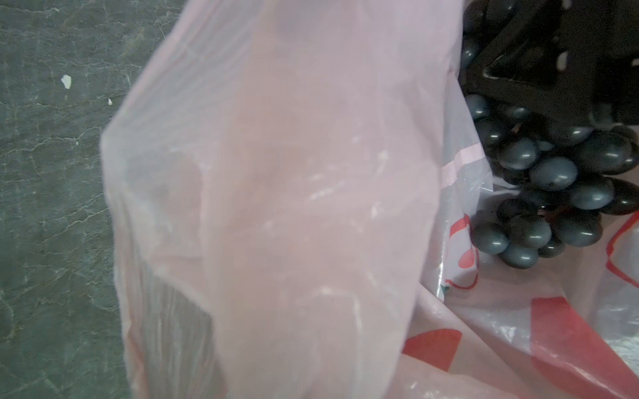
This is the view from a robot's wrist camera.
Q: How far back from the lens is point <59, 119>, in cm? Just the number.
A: 15.0
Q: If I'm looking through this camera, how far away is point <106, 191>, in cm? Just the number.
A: 13.8
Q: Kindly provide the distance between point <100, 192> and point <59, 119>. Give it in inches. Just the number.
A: 2.3
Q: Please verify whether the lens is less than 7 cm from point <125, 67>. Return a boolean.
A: false
